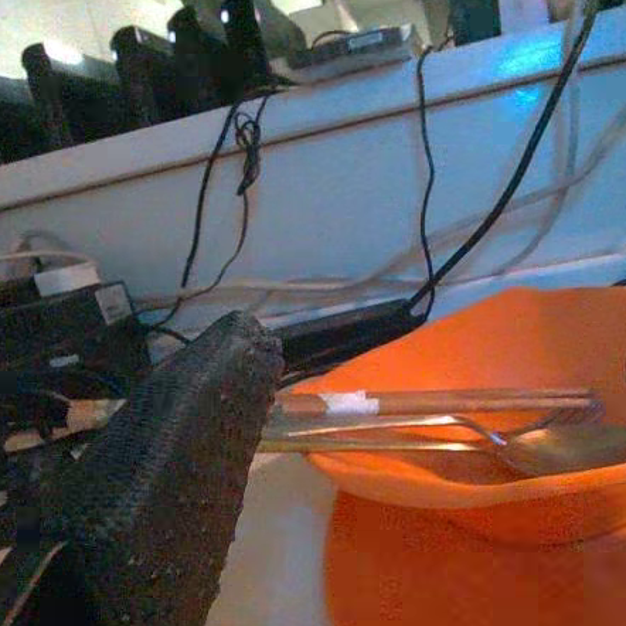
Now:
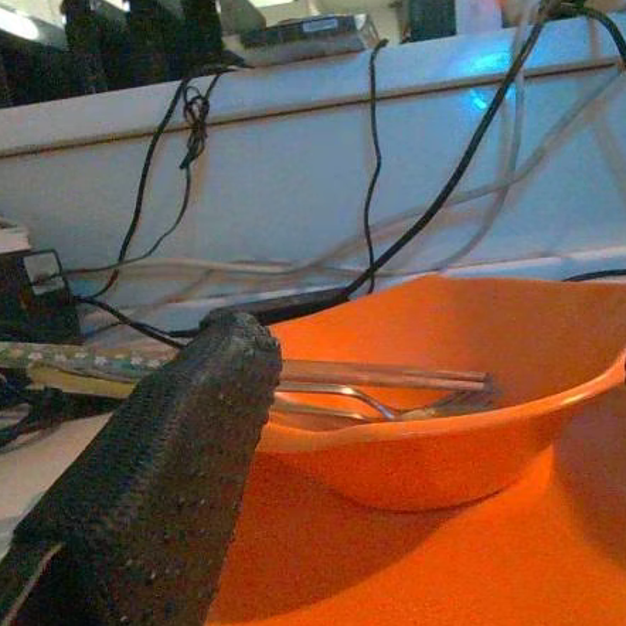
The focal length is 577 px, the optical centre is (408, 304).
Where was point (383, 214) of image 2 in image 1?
[439, 224]
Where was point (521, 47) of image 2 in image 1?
[575, 40]
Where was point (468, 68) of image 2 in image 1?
[517, 67]
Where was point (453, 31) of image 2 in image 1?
[499, 30]
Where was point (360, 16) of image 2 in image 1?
[405, 26]
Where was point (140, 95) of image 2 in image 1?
[192, 124]
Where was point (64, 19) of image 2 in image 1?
[114, 55]
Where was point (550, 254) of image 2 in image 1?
[614, 251]
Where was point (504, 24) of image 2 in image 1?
[552, 18]
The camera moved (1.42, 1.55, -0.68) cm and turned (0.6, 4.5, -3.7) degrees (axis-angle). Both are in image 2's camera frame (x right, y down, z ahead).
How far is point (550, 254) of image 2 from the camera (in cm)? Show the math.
Same point in image 1: (614, 251)
Lens distortion: small
Corrected for the turn = (614, 251) rotated by (-0.6, -4.5, 3.7) degrees = (567, 270)
Parallax in x = 567 − 550 = 17 px
Pixels from centre = 567 − 408 = 159 px
Depth = (focal length × move right − pixels from centre × move ahead) ÷ parallax = (577 × 1.42 − 159 × (-0.68)) ÷ 17 = (819.34 − (-108.12)) ÷ 17 = 927.46 ÷ 17 = 54.6 cm
